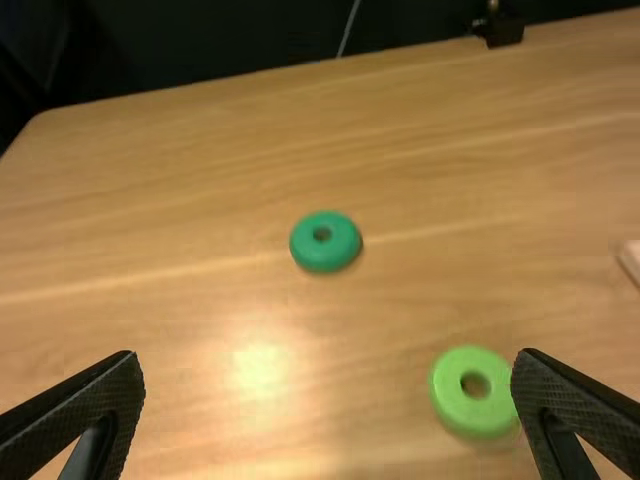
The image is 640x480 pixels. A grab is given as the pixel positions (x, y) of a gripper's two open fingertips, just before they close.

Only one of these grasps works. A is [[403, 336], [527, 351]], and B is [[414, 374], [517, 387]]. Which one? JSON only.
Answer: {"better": "B", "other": "slips"}

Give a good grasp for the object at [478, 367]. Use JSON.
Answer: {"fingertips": [[411, 390], [520, 401]]}

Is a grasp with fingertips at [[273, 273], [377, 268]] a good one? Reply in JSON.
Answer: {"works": false, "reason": "slips"}

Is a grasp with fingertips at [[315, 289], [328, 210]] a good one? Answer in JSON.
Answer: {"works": true}

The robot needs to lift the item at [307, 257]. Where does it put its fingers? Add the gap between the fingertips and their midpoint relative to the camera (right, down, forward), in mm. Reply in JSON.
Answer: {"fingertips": [[279, 256], [372, 238]], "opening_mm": 80, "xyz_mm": [2, 8, 330]}

